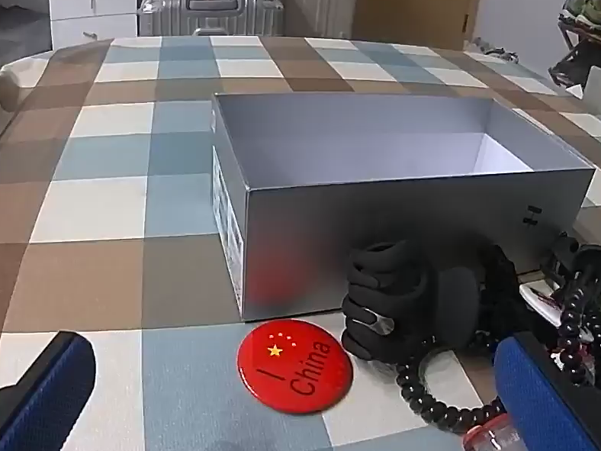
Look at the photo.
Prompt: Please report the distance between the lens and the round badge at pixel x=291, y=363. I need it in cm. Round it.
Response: About 17 centimetres from the camera.

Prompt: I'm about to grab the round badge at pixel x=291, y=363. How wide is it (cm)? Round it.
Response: About 4 centimetres, judging by the image.

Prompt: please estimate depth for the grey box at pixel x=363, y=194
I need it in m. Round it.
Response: Looks like 0.17 metres.

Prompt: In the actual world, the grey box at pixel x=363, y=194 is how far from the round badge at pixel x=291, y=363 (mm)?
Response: Estimated: 68 millimetres.

